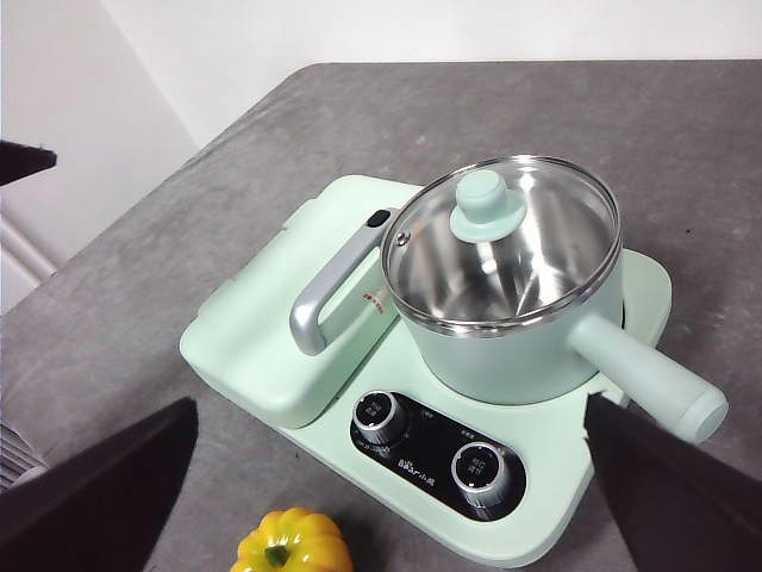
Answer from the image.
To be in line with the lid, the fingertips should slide 0.072 m right.
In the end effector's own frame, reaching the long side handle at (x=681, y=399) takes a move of 0.141 m right, 0.076 m down and 0.121 m forward.
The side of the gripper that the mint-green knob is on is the right.
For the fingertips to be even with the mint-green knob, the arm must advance 0.215 m.
